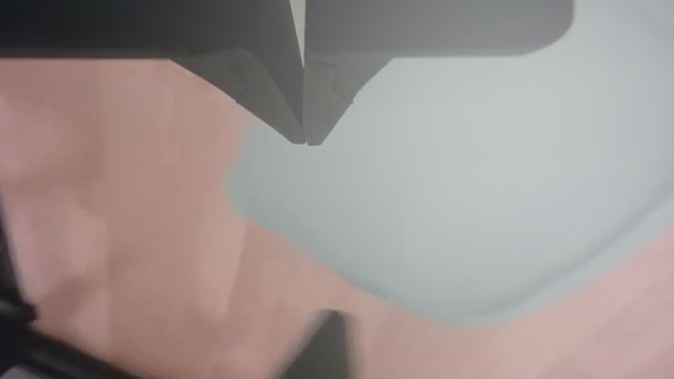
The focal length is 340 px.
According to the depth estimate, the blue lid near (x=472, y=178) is 21.2 cm from the camera.
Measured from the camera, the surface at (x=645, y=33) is 15.9 cm away.
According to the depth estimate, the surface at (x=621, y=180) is 19.2 cm from the camera.
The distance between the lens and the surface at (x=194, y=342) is 37.9 cm.
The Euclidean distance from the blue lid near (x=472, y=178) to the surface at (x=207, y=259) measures 23.3 cm.
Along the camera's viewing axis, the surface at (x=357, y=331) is 30.4 cm out.
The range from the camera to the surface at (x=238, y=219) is 27.6 cm.
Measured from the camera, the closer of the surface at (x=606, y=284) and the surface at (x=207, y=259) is the surface at (x=606, y=284).
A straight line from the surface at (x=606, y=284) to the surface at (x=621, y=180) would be 7.8 cm long.
